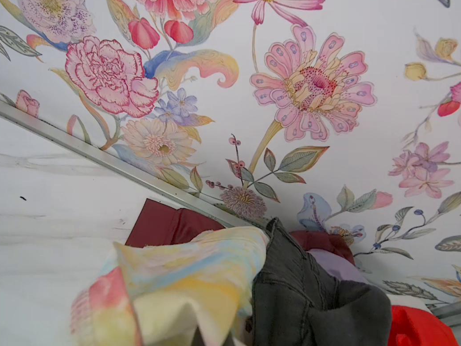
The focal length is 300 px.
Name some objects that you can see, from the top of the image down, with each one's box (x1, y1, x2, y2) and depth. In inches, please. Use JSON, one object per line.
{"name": "maroon cloth", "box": [125, 199, 224, 248], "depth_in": 20.4}
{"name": "maroon cloth", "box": [289, 231, 356, 266], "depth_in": 22.0}
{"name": "lavender cloth", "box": [307, 249, 369, 283], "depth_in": 20.7}

